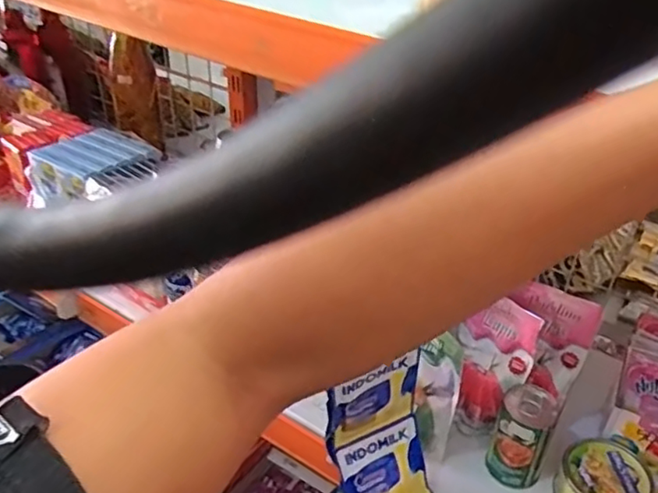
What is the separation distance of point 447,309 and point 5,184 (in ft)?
2.682

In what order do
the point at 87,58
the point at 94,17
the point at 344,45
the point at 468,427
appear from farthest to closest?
the point at 87,58
the point at 468,427
the point at 94,17
the point at 344,45

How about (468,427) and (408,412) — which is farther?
(468,427)

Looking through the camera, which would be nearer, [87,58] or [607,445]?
[607,445]

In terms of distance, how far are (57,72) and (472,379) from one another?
2.995 ft

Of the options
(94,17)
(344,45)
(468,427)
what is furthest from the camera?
(468,427)

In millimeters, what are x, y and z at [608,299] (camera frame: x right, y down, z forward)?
(372, 70, 751)

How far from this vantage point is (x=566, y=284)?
72.2 centimetres

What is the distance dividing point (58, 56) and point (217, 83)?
0.319 metres

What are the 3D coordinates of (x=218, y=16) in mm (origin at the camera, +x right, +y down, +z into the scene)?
(-71, -153, 407)

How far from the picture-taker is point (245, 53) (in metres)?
0.439

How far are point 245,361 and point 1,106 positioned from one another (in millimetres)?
977

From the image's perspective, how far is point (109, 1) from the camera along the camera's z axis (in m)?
0.485

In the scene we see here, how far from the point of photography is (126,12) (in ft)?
1.562

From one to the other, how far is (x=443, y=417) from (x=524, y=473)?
9.0 cm

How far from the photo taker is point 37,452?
0.557ft

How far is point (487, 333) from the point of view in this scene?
1.833 ft

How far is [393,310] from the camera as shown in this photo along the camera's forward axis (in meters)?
0.224

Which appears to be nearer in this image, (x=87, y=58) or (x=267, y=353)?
(x=267, y=353)

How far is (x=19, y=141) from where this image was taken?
0.798 meters

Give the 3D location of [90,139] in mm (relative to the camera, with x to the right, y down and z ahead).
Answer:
(-304, -138, 806)

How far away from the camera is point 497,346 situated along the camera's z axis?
549mm

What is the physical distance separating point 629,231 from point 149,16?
74.4 cm
